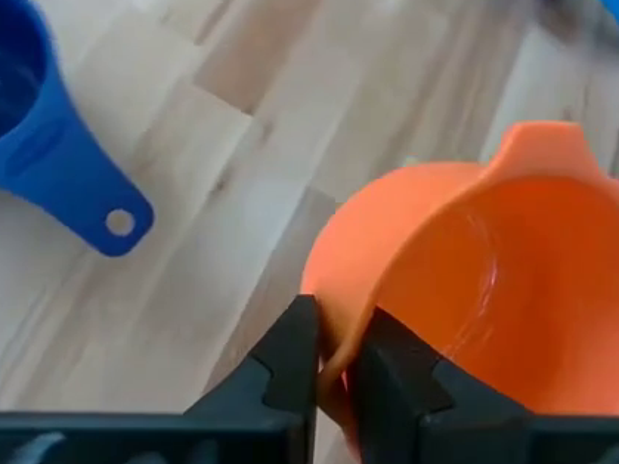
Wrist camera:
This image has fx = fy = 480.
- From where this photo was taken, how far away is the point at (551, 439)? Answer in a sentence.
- The depth of the point at (551, 439) is 36 mm.
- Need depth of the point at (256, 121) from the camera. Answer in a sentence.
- The range from the camera to the point at (256, 121) is 265 mm.
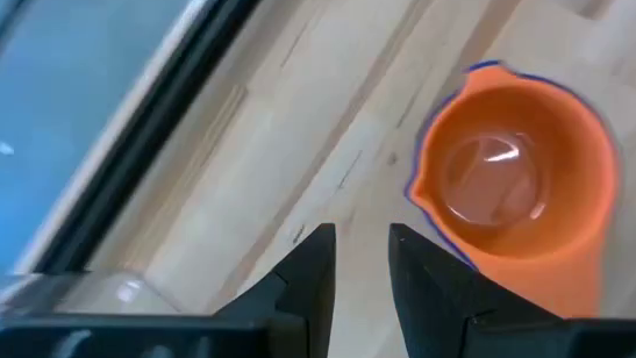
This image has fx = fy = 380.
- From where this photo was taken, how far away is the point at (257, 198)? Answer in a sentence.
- The depth of the point at (257, 198) is 238 mm.
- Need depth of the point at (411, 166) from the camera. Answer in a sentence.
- The range from the camera to the point at (411, 166) is 222 mm.
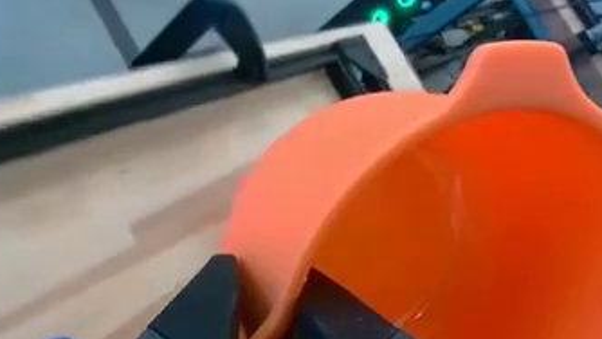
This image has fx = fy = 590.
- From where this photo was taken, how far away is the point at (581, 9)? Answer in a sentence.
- The depth of the point at (581, 9) is 1538 mm.
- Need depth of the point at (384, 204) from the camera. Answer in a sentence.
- The range from the camera to the point at (384, 204) is 141 mm.
